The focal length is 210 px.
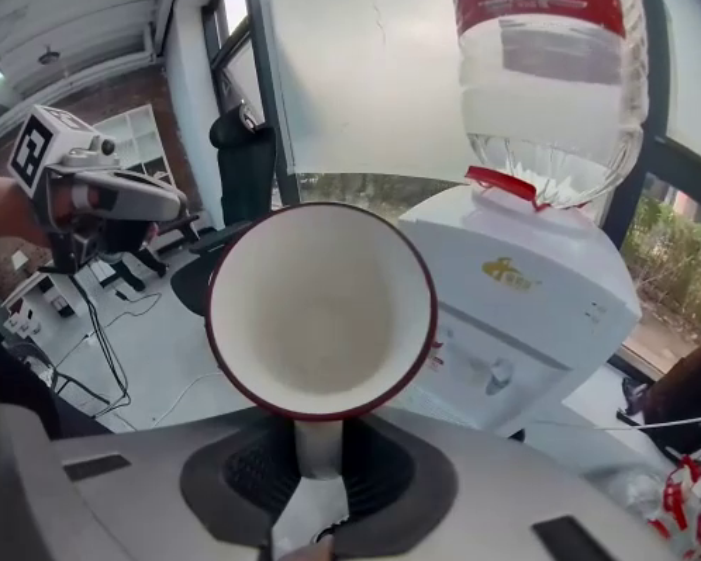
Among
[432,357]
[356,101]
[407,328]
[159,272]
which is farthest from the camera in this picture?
[159,272]

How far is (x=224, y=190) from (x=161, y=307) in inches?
51.85

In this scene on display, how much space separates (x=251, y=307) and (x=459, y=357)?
1.148 feet

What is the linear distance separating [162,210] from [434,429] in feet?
0.801

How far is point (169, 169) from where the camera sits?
2.100 metres

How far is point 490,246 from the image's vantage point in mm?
206

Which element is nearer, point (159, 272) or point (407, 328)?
point (407, 328)

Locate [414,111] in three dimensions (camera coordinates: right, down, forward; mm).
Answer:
(264, -668, 719)

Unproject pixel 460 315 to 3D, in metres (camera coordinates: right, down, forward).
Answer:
(0.154, 0.047, 0.278)

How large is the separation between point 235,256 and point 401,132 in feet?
3.234

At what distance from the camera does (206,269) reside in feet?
3.122

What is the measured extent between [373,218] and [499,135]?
0.234 metres

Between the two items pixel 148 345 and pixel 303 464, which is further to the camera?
pixel 148 345

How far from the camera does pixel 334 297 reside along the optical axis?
9.6 cm

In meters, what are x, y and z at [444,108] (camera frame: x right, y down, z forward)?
(0.351, -0.626, 0.641)

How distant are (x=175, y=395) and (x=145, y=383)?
12.04 inches

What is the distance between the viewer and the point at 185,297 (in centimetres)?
82.2

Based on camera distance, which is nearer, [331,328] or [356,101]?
[331,328]

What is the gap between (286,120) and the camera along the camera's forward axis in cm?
121.9

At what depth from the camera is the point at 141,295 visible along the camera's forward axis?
5.293 ft

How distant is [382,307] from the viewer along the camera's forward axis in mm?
93

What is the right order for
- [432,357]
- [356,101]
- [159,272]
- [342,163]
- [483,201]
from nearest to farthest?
1. [483,201]
2. [432,357]
3. [356,101]
4. [342,163]
5. [159,272]

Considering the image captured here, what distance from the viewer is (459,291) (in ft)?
0.851
